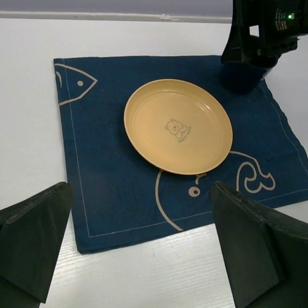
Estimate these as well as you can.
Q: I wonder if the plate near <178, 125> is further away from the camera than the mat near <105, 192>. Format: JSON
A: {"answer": true}
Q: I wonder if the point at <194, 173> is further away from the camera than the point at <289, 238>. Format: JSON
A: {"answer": true}
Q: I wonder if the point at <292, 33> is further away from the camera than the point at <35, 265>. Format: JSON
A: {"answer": true}
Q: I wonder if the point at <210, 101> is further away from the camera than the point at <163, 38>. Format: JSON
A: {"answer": false}
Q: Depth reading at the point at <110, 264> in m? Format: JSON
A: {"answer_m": 0.340}
